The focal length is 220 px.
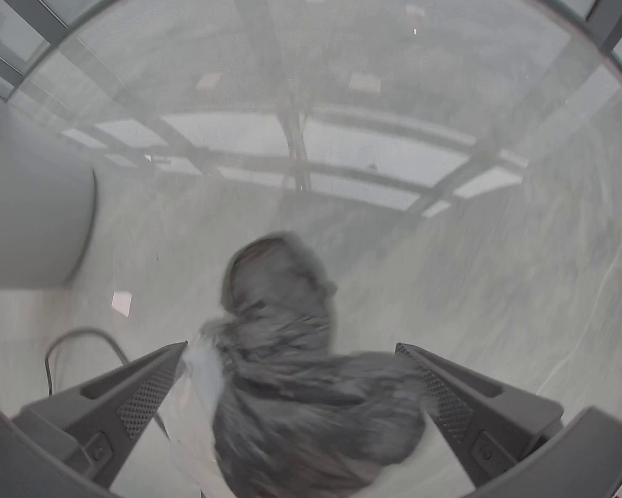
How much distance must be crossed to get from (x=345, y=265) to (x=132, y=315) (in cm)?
19.2

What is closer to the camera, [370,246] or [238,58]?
[370,246]

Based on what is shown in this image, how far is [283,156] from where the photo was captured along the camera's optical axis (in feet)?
0.547

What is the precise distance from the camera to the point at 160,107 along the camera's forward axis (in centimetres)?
19.0

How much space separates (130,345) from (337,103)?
11.54 inches

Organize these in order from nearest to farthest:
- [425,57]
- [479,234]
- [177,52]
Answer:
[479,234] < [425,57] < [177,52]

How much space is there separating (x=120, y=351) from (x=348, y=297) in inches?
8.60

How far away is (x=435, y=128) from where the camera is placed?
0.530ft

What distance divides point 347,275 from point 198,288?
0.373 ft

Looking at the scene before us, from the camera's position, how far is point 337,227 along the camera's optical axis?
15.5 centimetres

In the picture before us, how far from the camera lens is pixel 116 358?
0.151 metres

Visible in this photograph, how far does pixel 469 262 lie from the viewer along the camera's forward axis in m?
0.145

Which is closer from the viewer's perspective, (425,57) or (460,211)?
(460,211)

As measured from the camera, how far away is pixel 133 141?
186 millimetres

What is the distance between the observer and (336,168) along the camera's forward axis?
0.531 feet

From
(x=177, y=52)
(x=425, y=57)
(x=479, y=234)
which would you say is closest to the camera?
(x=479, y=234)

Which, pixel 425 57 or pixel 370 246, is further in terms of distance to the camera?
pixel 425 57

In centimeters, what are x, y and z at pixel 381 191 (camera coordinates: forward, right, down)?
(15.7, 5.3, -4.2)

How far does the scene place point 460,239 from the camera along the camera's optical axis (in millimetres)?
148

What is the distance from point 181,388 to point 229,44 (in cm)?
38.5

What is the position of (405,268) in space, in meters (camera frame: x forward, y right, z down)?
(0.148, 0.066, 0.013)

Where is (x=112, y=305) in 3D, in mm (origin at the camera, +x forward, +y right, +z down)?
(158, -192, 59)

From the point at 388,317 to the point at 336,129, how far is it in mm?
151
